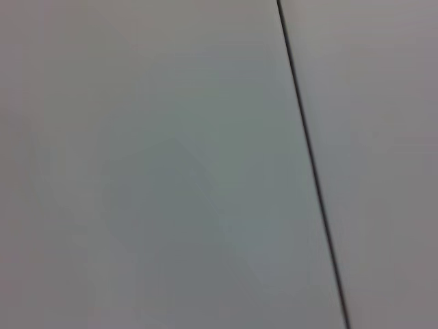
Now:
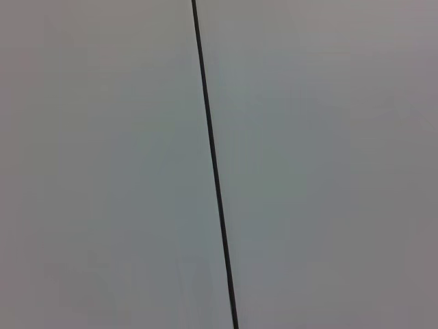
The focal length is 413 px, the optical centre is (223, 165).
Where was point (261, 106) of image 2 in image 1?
[335, 23]
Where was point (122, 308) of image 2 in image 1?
[228, 197]
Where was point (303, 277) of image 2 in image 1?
[383, 169]
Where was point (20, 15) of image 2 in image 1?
out of view
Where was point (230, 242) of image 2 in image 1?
[315, 143]
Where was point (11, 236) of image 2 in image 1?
[129, 141]
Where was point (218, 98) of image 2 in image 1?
[294, 18]
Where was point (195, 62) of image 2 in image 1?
out of view
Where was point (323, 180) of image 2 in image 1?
[396, 85]
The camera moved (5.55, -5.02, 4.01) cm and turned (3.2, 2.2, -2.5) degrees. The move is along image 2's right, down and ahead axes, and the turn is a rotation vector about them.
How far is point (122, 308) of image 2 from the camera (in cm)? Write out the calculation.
Same point in image 1: (228, 197)
Lens distortion: small
Without the rotation = (228, 197) rotated by (-3.2, -2.2, 2.5) degrees = (210, 220)
Shift in x = 210 - 122 = 88 px
Pixels from centre = 210 - 223 = -13 px
Depth = (focal length · move right - pixels from centre · move ahead) / shift = (413 · 5.55 - (-13) · 4.01) / 88 = (2292.15 - (-52.13)) / 88 = 2344.28 / 88 = 26.6 cm
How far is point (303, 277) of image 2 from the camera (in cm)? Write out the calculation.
Same point in image 1: (383, 169)
Lens distortion: small
Without the rotation = (383, 169) rotated by (-3.2, -2.2, 2.5) degrees = (365, 198)
Shift in y = 198 - 277 = -79 px
Pixels from centre = 198 - 165 = 33 px
Depth = (focal length · move down - pixels from centre · move ahead) / shift = (413 · (-5.02) - 33 · 4.01) / (-79) = (-2073.26 - 132.33) / (-79) = -2205.59 / (-79) = 27.9 cm
